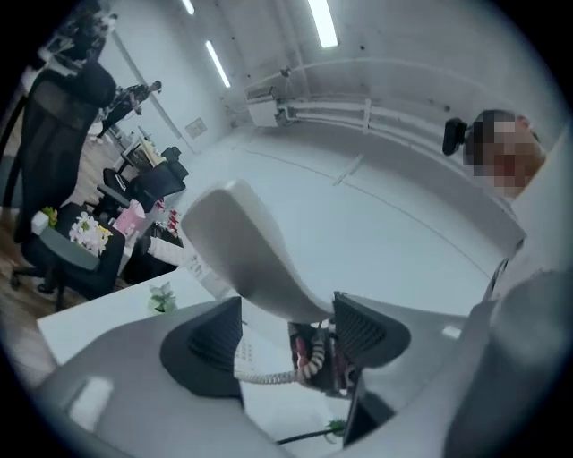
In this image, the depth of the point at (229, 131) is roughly 3716 millimeters.
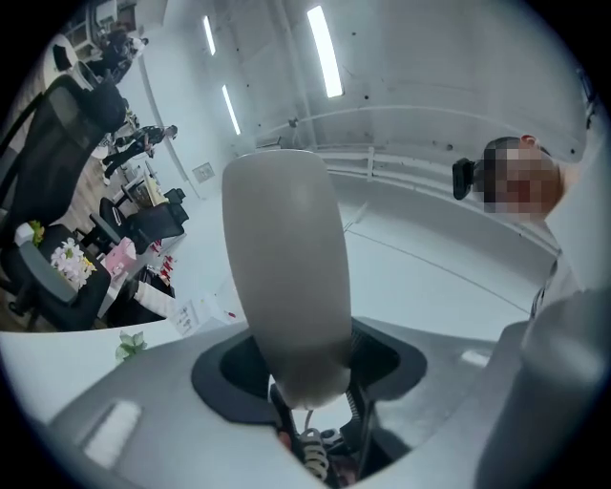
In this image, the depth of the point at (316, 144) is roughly 2350 millimeters.
